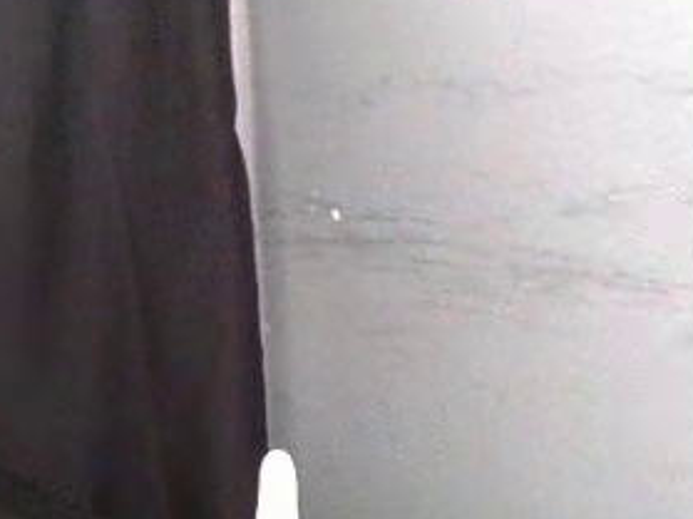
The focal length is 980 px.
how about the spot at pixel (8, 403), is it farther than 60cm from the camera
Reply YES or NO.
YES
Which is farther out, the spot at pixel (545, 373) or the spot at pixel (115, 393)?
the spot at pixel (115, 393)
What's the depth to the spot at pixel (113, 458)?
92.3cm
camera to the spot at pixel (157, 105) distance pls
88.1cm
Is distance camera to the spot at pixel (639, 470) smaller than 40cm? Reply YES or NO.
NO
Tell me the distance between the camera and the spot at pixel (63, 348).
88.9cm
